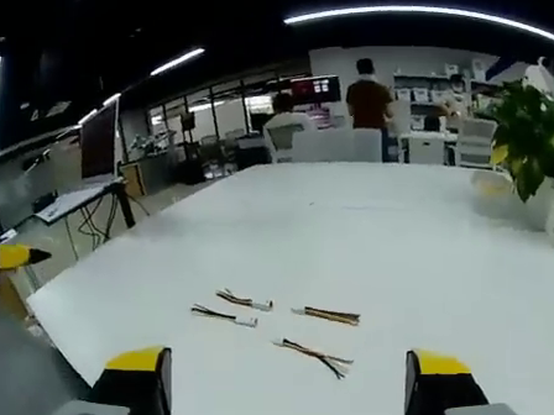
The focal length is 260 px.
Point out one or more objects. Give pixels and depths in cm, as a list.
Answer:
- white table (397,247): 41.0 cm
- white bench (434,247): 38.8 cm

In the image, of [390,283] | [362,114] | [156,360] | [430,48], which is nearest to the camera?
[156,360]

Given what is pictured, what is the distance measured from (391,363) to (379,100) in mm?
2452

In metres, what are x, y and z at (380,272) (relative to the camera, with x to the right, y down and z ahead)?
(0.150, 0.091, 0.351)

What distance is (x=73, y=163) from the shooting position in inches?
173.54

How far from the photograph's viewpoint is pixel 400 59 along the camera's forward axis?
4264 millimetres

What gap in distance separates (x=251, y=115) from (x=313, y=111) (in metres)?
2.40

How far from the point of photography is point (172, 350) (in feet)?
0.83

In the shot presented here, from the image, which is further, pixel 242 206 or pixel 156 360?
pixel 242 206

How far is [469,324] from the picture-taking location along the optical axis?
22.0 cm

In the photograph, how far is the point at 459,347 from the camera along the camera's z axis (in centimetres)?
19.6

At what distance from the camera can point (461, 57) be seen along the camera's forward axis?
11.821 feet

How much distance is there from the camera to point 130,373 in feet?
0.23

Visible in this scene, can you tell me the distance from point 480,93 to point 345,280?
18.491 ft

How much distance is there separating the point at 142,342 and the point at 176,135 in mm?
5877

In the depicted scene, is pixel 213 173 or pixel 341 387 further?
pixel 213 173

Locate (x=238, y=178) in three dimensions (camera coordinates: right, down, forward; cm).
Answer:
(-16.6, -12.6, 111.5)

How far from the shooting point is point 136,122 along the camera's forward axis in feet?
18.62
